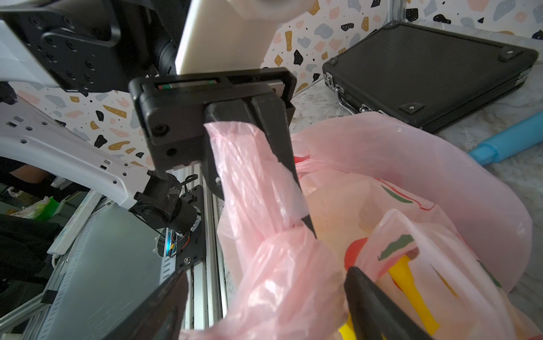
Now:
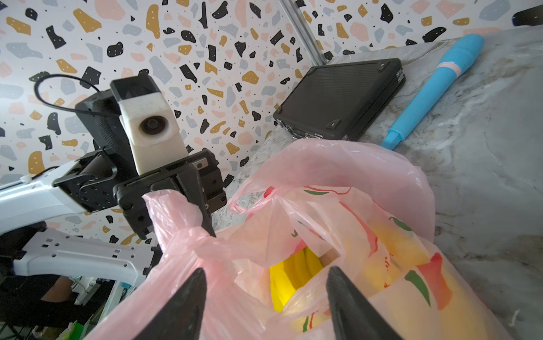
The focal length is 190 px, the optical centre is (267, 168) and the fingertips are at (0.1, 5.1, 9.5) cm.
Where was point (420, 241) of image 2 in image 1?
[514, 309]
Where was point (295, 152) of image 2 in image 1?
[366, 127]
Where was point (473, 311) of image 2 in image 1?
out of view
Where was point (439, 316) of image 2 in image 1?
out of view
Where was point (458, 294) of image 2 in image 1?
out of view
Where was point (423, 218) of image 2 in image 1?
[505, 272]
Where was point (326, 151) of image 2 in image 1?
[408, 142]
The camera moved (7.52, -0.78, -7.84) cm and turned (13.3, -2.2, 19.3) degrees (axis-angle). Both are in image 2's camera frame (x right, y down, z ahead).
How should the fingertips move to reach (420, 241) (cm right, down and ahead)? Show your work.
Match in image 1: (514, 309)
Lens distortion: small
With the camera's turn undone = (514, 309) rotated by (-13.3, 2.2, -19.3) degrees = (632, 279)
Disparity in x = 632 - 420 = 212 px
Pixels from centre = 632 - 267 = 365 px
Depth = (focal length * move right - pixels from centre * move ahead) / disparity = (190 * 7.52 - 365 * (-7.84)) / 212 = (1428.8 - (-2861.6)) / 212 = 4290.4 / 212 = 20.2 cm
Right of the camera ≈ 16.3 cm
Down from the camera ≈ 7.2 cm
From the fingertips = (right, down, depth) - fingertips = (16.3, 7.2, 20.2) - (0.1, 5.1, 9.5) = (16.2, 2.1, 10.7) cm
Between the fingers? no
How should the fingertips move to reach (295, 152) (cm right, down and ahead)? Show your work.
Match in image 1: (366, 127)
Lens distortion: small
With the camera's turn undone = (366, 127) rotated by (-13.3, 2.2, -19.3) degrees = (359, 140)
Disparity in x = 359 - 295 = 64 px
Pixels from centre = 359 - 267 = 92 px
Depth = (focal length * move right - pixels from centre * move ahead) / disparity = (190 * 7.52 - 92 * (-7.84)) / 64 = (1428.8 - (-721.28)) / 64 = 2150.08 / 64 = 33.6 cm
Right of the camera ≈ 4.9 cm
Down from the camera ≈ -2.6 cm
From the fingertips = (right, down, depth) - fingertips = (4.9, -2.6, 33.6) - (0.1, 5.1, 9.5) = (4.8, -7.7, 24.1) cm
Between the fingers? no
